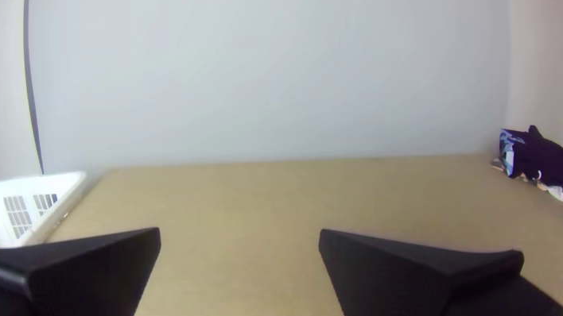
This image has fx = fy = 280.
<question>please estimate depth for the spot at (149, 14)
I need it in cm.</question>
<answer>59.2</answer>
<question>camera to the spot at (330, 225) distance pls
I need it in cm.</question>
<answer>35.1</answer>
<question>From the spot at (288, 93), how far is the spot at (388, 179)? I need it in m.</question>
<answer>0.365</answer>
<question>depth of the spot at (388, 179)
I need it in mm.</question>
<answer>494</answer>
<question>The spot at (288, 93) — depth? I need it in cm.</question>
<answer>72.7</answer>
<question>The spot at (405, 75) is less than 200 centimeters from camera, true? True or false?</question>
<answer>True.</answer>
